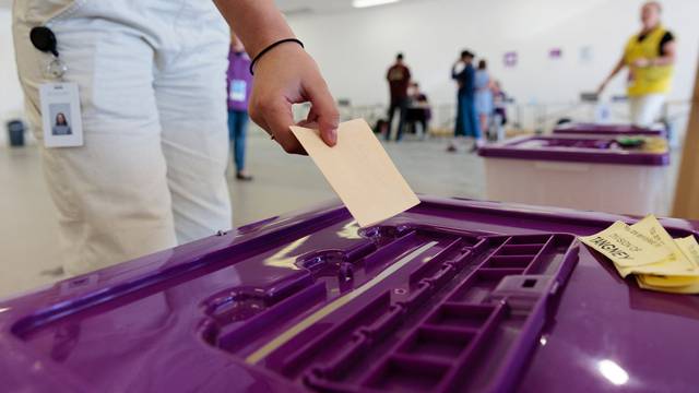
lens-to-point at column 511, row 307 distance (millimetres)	584
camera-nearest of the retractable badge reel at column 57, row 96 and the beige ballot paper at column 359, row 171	beige ballot paper
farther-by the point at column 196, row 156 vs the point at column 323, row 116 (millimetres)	368
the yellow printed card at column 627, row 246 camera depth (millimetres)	711
